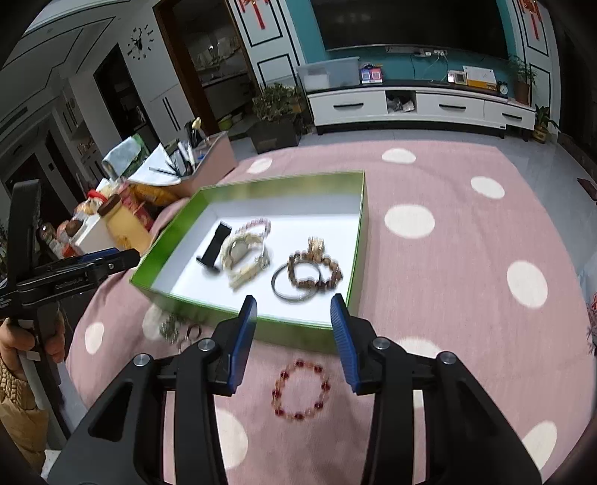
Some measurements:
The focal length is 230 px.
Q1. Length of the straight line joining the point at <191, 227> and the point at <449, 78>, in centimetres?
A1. Roughly 216.4 centimetres.

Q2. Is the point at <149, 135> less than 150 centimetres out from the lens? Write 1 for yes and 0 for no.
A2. 0

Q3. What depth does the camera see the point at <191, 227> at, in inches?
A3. Roughly 14.1 inches.

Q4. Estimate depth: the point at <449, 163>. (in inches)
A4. Roughly 14.3 inches.

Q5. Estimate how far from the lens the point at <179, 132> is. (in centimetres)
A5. Roughly 244.5 centimetres.

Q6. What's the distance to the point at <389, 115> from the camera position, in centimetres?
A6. Roughly 147.6 centimetres.

